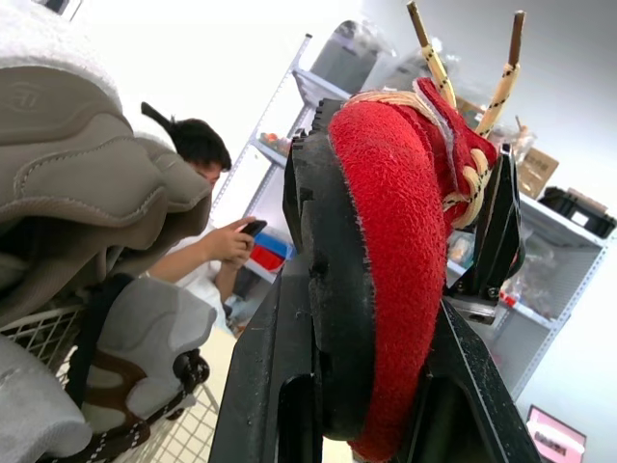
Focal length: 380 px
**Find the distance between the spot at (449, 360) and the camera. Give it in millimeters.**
62

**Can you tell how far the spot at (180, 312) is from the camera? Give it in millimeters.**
219

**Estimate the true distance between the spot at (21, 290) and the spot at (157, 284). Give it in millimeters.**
76

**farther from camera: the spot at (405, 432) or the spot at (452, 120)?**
spot at (452, 120)

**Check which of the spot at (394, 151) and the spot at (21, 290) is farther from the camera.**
spot at (21, 290)

